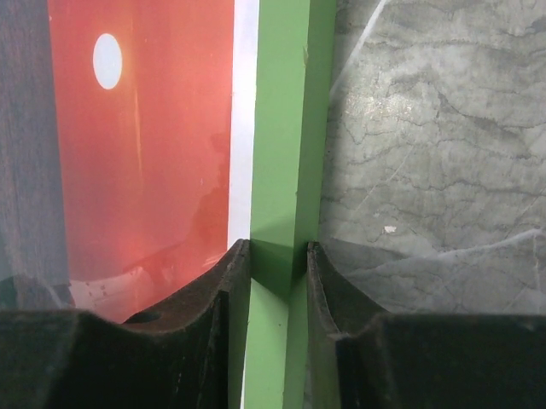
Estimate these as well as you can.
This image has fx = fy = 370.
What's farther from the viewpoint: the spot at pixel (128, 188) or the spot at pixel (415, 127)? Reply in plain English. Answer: Probably the spot at pixel (128, 188).
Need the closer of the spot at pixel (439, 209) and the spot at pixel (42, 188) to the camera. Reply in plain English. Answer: The spot at pixel (439, 209) is the nearer one.
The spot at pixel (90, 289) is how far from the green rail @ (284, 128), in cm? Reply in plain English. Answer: My estimate is 18.7cm.
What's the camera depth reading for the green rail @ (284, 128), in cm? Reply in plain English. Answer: Depth: 13.1cm.
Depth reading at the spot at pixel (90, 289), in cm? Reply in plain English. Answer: Maybe 24.6cm.
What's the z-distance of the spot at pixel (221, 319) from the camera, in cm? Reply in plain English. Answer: Maybe 8.3cm.
